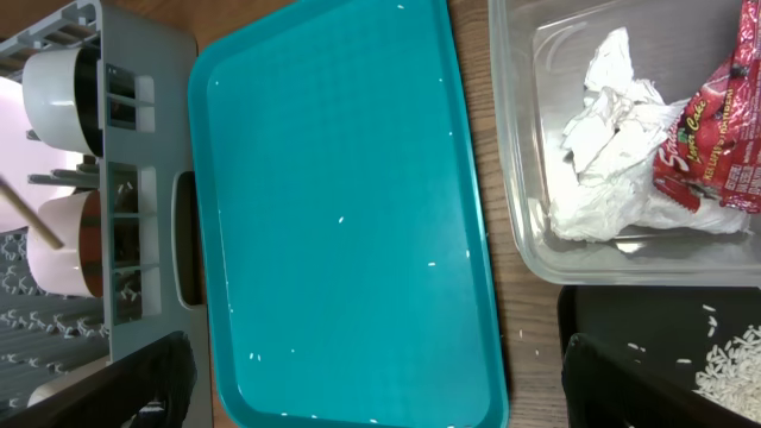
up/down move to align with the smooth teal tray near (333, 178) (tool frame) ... 5.1 cm down
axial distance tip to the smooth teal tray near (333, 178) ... 27.1 cm
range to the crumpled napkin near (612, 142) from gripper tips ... 19.7 cm
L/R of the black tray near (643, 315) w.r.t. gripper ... Right
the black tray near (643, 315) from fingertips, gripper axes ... 17.6 cm right / 9.6 cm down / 13.2 cm forward
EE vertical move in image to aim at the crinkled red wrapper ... Up
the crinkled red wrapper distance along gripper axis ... 13.6 cm
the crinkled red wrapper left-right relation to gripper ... Right
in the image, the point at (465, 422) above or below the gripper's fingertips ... Below
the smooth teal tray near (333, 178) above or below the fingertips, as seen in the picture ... Above
